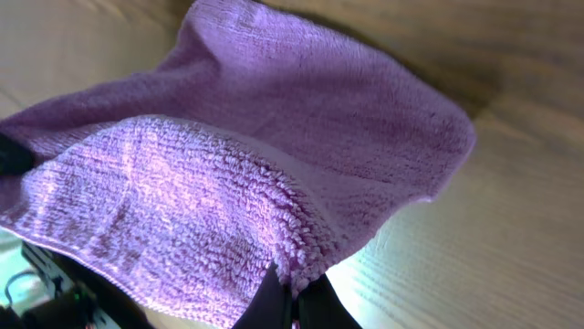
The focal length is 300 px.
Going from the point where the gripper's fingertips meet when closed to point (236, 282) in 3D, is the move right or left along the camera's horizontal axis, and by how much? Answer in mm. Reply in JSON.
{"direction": "left", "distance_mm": 23}

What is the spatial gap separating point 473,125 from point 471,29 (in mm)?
67

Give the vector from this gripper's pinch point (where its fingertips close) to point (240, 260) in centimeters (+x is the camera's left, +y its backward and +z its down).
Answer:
(2.1, -3.7, 0.8)

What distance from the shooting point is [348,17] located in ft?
0.801

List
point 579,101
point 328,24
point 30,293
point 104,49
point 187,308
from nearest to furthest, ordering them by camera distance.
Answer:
point 187,308 < point 579,101 < point 328,24 < point 104,49 < point 30,293

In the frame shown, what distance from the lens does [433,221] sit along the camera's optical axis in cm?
23.0

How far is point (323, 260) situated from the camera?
8.0 cm

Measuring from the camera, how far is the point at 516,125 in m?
0.199

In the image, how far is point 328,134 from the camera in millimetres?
240

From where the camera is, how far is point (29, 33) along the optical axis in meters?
0.489

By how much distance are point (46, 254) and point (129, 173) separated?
0.468 metres

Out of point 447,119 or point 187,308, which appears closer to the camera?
point 187,308

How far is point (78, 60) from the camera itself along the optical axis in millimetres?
433

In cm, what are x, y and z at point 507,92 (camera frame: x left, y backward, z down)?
(-14.9, -19.9, -4.8)

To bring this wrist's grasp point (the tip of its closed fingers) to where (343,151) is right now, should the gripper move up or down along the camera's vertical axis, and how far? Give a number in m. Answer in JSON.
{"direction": "up", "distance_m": 0.044}

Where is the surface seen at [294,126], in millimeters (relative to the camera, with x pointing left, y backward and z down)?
(-4, -251, -31)

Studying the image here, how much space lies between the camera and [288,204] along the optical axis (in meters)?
0.098

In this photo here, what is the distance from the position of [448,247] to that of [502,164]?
7.2 centimetres

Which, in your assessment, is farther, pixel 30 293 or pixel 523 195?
pixel 30 293

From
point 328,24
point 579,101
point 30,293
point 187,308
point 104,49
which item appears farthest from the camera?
point 30,293

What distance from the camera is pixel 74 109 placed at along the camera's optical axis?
0.229 meters

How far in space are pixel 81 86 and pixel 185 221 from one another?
1.343ft

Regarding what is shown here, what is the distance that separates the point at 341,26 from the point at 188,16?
0.157 meters

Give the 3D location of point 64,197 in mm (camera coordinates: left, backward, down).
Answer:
(142, -185, 22)

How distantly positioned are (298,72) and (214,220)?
161 mm

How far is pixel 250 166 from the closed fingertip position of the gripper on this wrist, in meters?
0.044

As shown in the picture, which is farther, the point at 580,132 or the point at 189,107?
the point at 189,107
